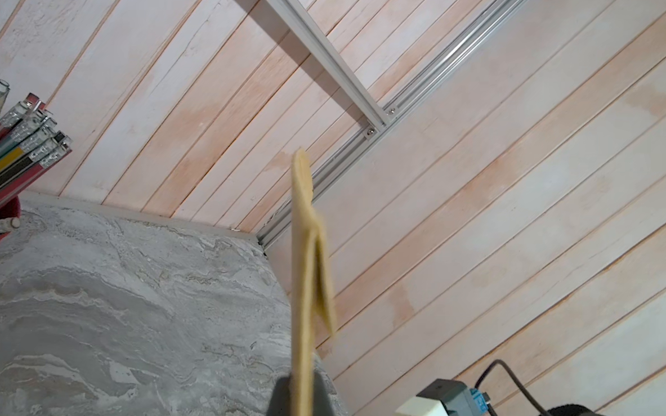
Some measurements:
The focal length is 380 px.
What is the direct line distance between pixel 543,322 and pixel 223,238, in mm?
Just about 588 mm.
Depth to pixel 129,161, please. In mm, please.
529 mm from the camera.
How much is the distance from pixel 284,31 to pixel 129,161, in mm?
Just about 290 mm.
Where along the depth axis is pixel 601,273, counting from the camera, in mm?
Its depth is about 681 mm.
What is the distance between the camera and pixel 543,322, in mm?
Somewhere near 704 mm.
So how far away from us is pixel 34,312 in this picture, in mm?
I'd estimate 355 mm.
